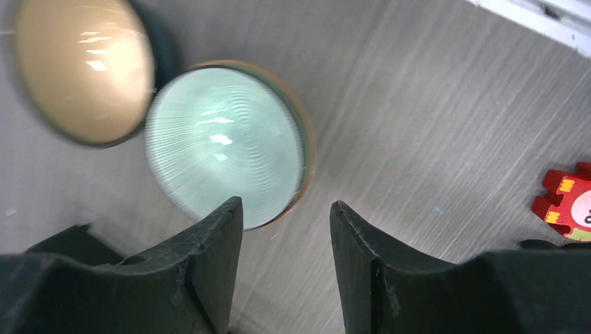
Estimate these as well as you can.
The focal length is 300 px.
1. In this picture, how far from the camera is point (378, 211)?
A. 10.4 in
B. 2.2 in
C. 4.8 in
A
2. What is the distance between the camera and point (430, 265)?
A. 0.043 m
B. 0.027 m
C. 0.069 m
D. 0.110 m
C
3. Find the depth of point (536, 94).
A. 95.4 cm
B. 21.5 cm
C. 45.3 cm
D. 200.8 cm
B
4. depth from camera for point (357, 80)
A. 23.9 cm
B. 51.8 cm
A
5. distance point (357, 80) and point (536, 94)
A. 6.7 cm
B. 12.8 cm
B
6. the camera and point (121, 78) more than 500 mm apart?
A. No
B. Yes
A
